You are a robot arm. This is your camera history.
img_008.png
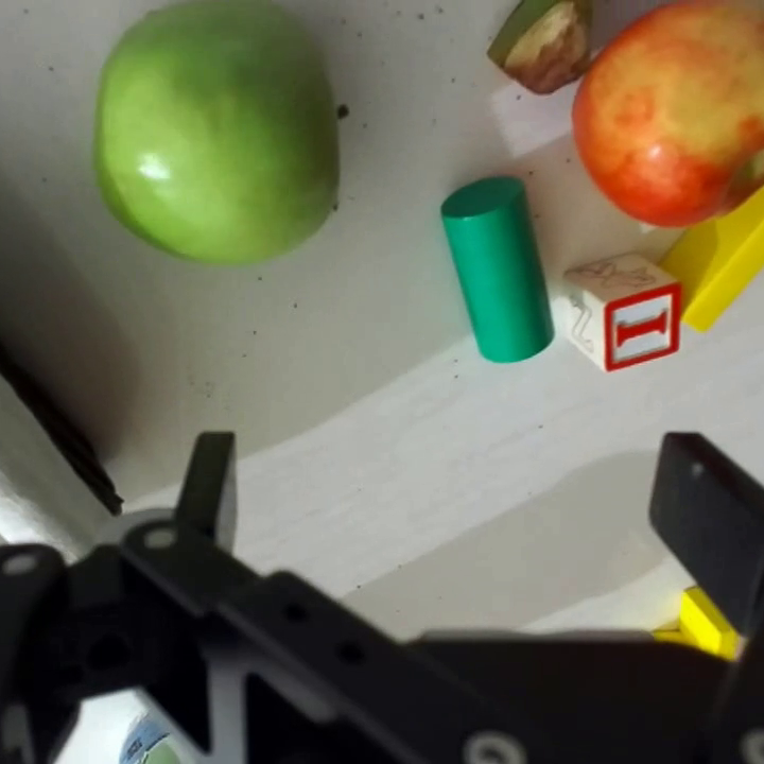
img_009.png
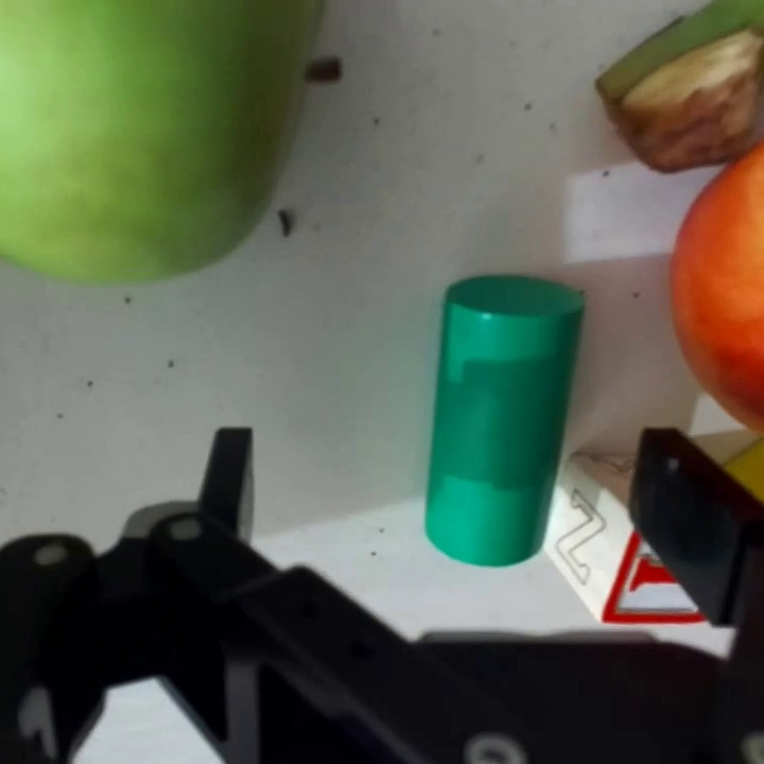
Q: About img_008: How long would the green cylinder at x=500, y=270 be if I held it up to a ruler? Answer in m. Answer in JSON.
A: {"value_m": 0.066}
